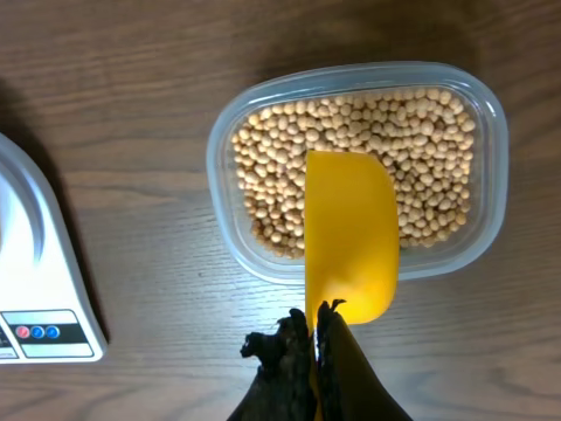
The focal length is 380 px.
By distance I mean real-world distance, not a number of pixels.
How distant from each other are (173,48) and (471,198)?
217 mm

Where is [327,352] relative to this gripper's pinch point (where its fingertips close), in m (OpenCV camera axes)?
(0.004, -0.007, -0.021)

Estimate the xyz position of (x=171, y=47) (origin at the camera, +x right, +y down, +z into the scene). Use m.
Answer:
(-0.074, -0.111, 0.262)

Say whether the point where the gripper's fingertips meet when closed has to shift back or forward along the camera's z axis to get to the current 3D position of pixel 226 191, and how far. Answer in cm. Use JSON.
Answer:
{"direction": "forward", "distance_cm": 12.4}

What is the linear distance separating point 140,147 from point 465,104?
22.3cm

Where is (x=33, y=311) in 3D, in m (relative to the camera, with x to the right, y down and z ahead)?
(-0.205, 0.084, 0.326)

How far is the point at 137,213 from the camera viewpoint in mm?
307

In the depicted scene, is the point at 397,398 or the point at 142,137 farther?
the point at 397,398

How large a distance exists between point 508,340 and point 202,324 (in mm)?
261

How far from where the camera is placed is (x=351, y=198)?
0.114 metres

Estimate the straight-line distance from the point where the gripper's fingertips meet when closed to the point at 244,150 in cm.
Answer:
14.8

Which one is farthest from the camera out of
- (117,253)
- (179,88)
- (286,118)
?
(117,253)

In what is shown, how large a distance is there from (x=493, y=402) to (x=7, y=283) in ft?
1.386

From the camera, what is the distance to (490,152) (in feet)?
0.636

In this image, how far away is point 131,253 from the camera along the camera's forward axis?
0.321 metres

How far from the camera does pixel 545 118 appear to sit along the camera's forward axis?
246 millimetres

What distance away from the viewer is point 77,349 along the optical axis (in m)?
0.341

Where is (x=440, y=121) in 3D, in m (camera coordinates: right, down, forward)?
(0.091, -0.051, 0.211)

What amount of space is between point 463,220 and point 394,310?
11.9 centimetres

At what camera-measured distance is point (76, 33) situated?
266mm

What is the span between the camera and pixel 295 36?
0.818 feet

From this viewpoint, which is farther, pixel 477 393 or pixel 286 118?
pixel 477 393

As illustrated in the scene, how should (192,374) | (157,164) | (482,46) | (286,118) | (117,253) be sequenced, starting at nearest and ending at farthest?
1. (286,118)
2. (482,46)
3. (157,164)
4. (117,253)
5. (192,374)

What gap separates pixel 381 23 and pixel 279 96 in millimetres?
97

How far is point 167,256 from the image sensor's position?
317 millimetres

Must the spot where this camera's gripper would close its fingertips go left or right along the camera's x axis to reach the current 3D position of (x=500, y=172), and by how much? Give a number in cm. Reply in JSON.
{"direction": "right", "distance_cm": 11.1}

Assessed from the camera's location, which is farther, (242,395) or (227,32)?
(242,395)
